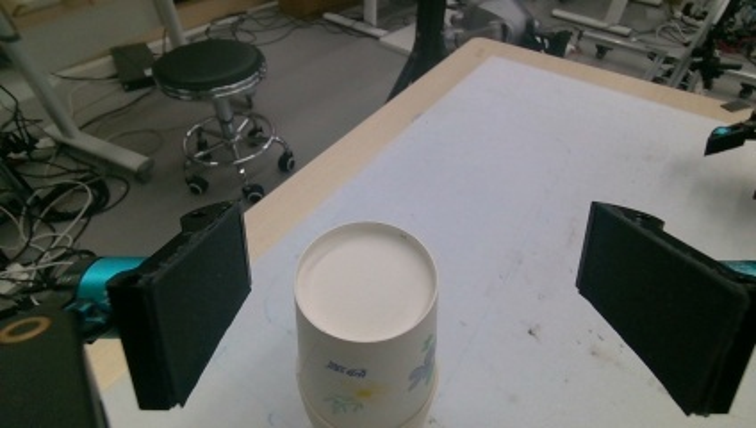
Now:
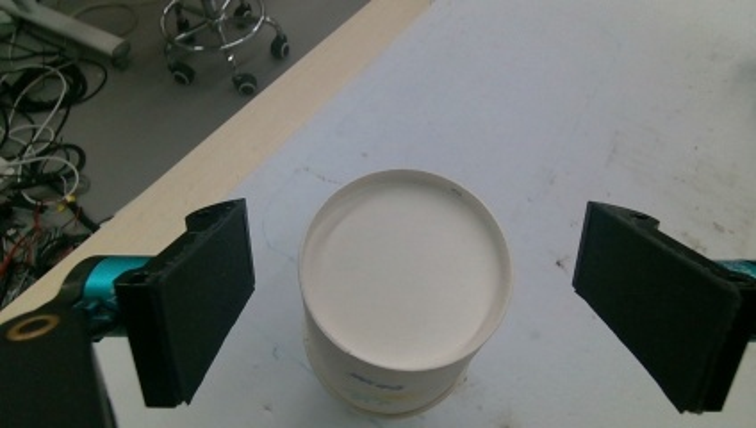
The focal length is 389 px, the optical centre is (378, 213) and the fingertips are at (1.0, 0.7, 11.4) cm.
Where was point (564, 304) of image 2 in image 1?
[538, 369]
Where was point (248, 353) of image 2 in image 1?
[245, 420]
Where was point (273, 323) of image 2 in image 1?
[270, 392]
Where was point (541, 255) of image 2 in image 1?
[514, 325]
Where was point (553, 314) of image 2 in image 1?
[529, 379]
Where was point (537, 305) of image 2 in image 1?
[513, 371]
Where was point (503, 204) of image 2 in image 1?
[479, 281]
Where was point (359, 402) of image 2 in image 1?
[338, 416]
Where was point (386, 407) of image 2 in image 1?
[360, 417]
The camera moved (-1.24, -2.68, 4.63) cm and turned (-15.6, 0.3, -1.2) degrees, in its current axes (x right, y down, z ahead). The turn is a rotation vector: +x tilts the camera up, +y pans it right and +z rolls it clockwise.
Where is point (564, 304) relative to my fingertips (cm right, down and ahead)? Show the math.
In image 1: (538, 369)
Lens distortion: small
With the camera's turn undone = (538, 369) rotated by (15.6, -0.3, 1.2) degrees = (523, 258)
Shift in y = 258 - 304 = -46 px
Pixels from centre = 258 - 213 = 45 px
Depth = (focal length × move down - pixels from centre × move ahead) / shift = (389 × (-2.68) - 45 × 4.63) / (-46) = (-1042.52 - 208.35) / (-46) = -1250.87 / (-46) = 27.2 cm
Right of the camera = (x - centre x) × depth / focal length = (564 - 378) × 27.2 / 389 = 13.0 cm
Down from the camera = (y - centre y) × depth / focal length = (304 - 213) × 27.2 / 389 = 6.4 cm
Offset = (right, down, depth) - fingertips = (13.0, 6.4, 27.2) - (1.0, 0.7, 11.4) = (12.0, 5.7, 15.8) cm
Is that point where the fingertips would close? no
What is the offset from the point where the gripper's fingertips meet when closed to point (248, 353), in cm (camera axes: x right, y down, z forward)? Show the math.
In image 1: (245, 420)
Lens distortion: small
With the camera's turn undone = (245, 420) rotated by (15.6, -0.3, 1.2) degrees = (253, 296)
Shift in y = 296 - 353 = -57 px
Pixels from centre = 296 - 213 = 83 px
Depth = (focal length × move down - pixels from centre × move ahead) / shift = (389 × (-2.68) - 83 × 4.63) / (-57) = (-1042.52 - 384.29) / (-57) = -1426.81 / (-57) = 25.0 cm
Right of the camera = (x - centre x) × depth / focal length = (248 - 378) × 25.0 / 389 = -8.4 cm
Down from the camera = (y - centre y) × depth / focal length = (353 - 213) × 25.0 / 389 = 9.0 cm
Offset = (right, down, depth) - fingertips = (-8.4, 9.0, 25.0) - (1.0, 0.7, 11.4) = (-9.4, 8.3, 13.6) cm
Is that point where the fingertips would close? no
